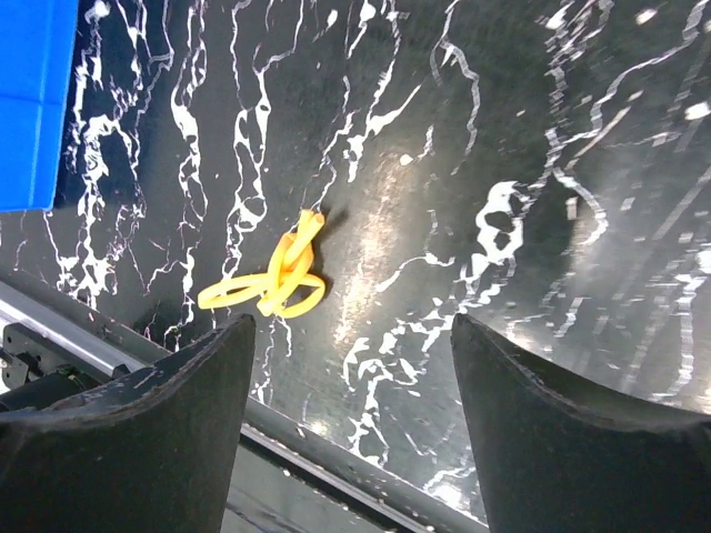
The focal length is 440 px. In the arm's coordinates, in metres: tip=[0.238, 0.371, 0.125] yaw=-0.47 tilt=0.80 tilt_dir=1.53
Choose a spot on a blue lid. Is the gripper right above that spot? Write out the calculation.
Blue lid: pixel (38, 28)
Spot straight below the gripper: (435, 274)
Error right in the image ≈ -0.262 m
Error up in the image ≈ 0.160 m
Image right, in the arm's axes = (cos(yaw), sin(yaw)) = (cos(-0.47), sin(-0.47)) = (0.892, -0.453)
Image up, in the arm's axes = (-sin(yaw), cos(yaw)) = (0.453, 0.892)
Move = error right · image right + error up · image up = -0.262 · (0.892, -0.453) + 0.160 · (0.453, 0.892) = (-0.161, 0.261) m
New position = tip + move = (0.238, 0.371) + (-0.161, 0.261) = (0.077, 0.632) m
Length of the move = √((-0.161)² + 0.261²) = 0.307 m
Lined up (within 0.02 m)? 0.307 ≥ 0.02, so no
